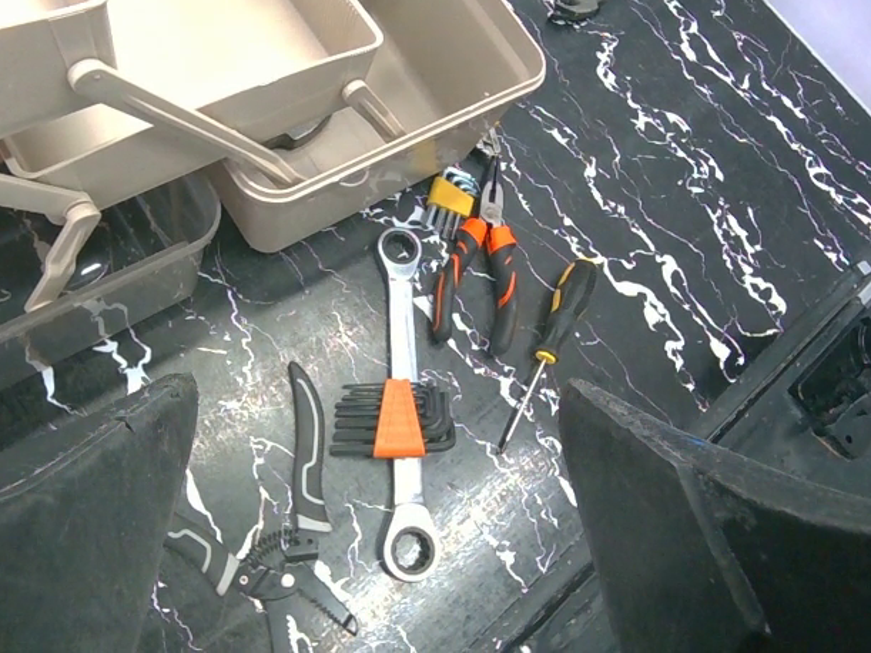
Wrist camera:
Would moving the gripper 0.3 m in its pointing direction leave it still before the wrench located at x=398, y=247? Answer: no
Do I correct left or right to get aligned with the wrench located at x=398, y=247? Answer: right
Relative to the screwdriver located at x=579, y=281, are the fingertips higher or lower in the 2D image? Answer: lower
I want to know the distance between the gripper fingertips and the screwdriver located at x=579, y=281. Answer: 12.9 in
